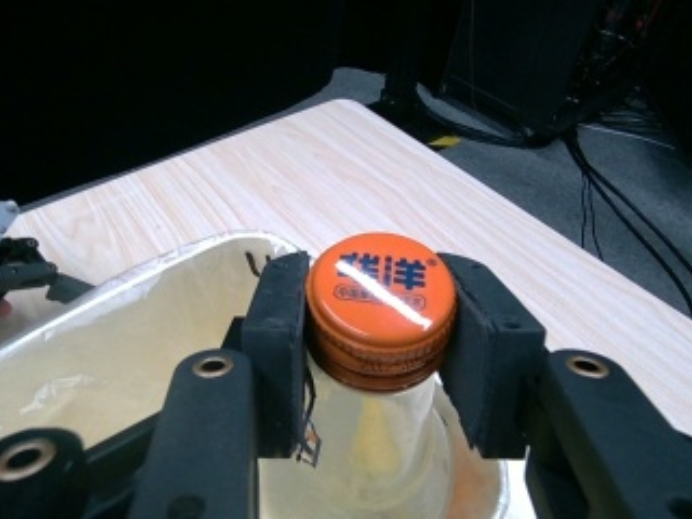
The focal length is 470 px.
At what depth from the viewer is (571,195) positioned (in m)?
1.51

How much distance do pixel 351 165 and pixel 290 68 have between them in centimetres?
99.2

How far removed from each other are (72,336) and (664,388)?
37.8 cm

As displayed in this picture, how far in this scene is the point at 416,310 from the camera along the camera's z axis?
83mm

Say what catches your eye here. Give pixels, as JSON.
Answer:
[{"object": "orange cap", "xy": [381, 293]}]

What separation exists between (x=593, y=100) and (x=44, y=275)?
187.1 centimetres

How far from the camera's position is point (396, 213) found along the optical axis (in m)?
0.45

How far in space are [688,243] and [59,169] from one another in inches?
67.38

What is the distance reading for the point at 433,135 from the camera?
1667 mm

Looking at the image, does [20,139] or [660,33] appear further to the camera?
[660,33]

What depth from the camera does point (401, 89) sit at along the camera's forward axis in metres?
1.53

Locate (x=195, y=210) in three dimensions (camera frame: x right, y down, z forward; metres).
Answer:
(-0.141, -0.046, 0.437)

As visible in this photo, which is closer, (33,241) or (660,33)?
(33,241)

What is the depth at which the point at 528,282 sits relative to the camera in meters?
0.40

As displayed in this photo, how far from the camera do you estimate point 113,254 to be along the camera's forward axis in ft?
1.29

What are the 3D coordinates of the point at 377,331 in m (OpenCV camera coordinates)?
(0.005, 0.012, 0.079)

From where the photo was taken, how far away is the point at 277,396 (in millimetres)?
75

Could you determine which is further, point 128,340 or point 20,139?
point 20,139
